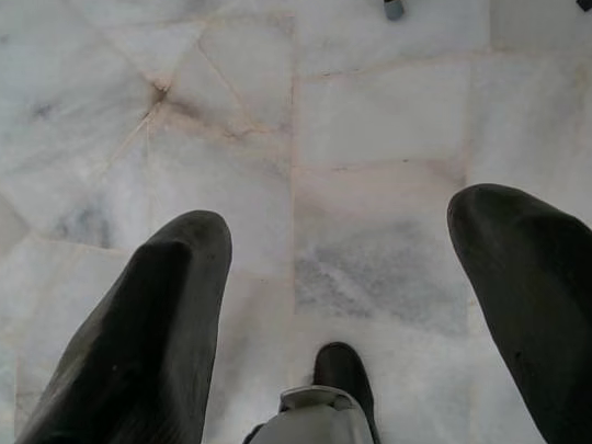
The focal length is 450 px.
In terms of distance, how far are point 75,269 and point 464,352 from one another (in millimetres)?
627

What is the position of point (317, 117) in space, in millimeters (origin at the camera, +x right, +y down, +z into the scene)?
(34, -161, 689)

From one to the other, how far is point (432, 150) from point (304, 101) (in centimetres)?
21.0

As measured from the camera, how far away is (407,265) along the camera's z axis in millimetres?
653

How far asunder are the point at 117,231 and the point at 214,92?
27.7 cm

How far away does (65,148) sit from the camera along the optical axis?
75.6cm

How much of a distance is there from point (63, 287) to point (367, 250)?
50.6 cm

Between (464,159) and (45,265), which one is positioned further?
(45,265)

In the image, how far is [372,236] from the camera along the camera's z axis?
0.66 meters

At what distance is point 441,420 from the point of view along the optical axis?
63.3cm

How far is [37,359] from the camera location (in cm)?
73.5

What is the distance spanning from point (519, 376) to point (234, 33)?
28.75 inches

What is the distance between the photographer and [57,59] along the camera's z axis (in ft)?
2.57

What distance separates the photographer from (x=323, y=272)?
2.198 feet

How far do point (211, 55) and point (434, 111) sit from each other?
367 mm

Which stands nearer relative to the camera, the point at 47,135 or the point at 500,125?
the point at 500,125

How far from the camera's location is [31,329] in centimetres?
74.1

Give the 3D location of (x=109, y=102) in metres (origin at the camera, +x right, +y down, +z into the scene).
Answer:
(-0.315, -0.202, 0.748)

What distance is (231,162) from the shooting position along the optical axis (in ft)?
2.31

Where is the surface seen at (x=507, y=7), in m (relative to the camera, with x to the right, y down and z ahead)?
(0.316, -0.322, 0.661)

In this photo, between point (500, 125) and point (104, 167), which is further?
point (104, 167)
